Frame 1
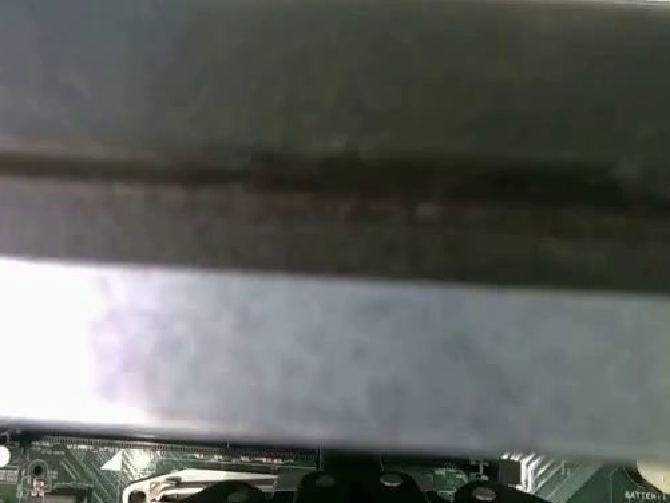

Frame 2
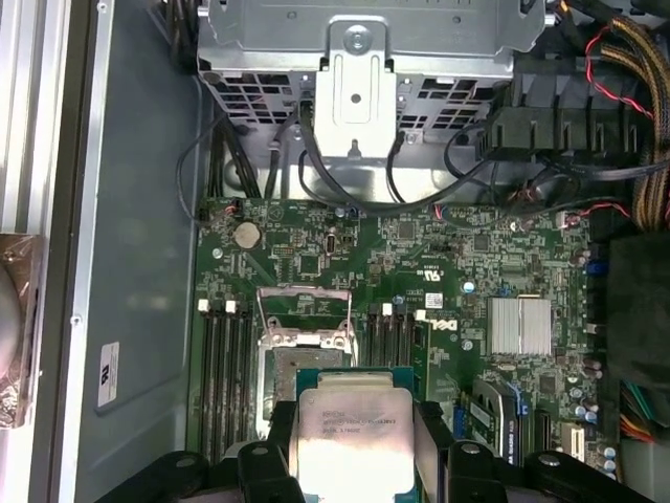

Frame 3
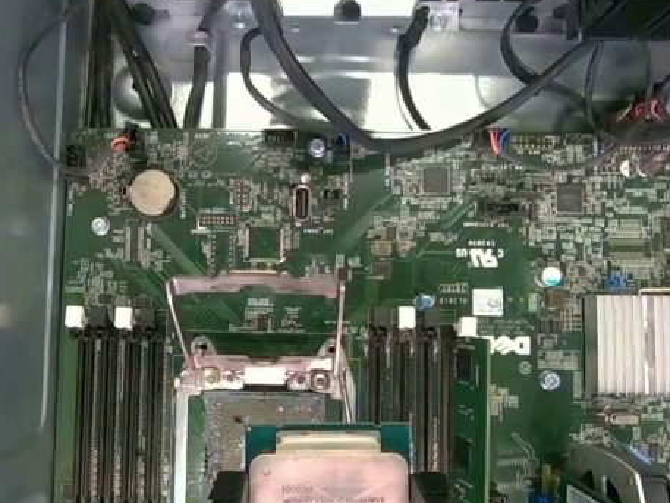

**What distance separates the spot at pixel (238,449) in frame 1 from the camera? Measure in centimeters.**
I'd estimate 16.3 centimeters.

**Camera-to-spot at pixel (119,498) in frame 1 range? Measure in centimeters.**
Maybe 16.0 centimeters.

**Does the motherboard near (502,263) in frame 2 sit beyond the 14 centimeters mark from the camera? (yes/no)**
yes

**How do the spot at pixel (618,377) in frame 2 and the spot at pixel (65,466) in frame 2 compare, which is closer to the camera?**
Should be the spot at pixel (65,466) in frame 2.

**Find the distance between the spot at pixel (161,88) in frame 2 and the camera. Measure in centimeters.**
I'd estimate 25.6 centimeters.

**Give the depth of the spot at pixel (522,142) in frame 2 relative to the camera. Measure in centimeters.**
Somewhere near 25.0 centimeters.

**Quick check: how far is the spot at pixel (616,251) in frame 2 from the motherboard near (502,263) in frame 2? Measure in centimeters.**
approx 7.4 centimeters

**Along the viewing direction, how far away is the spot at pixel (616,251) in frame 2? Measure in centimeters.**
28.6 centimeters or so.

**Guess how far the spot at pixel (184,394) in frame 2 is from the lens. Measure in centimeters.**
Around 31.5 centimeters.

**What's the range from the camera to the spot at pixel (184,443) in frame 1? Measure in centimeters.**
Estimated at 16.2 centimeters.

